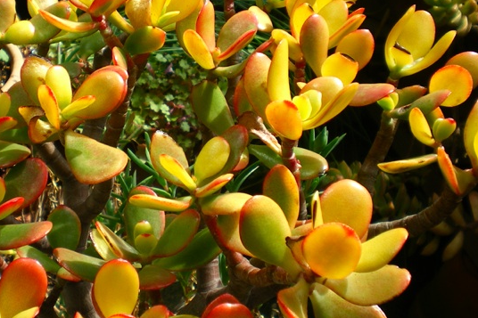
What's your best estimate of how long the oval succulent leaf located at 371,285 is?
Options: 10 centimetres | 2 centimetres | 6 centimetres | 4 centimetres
4 centimetres
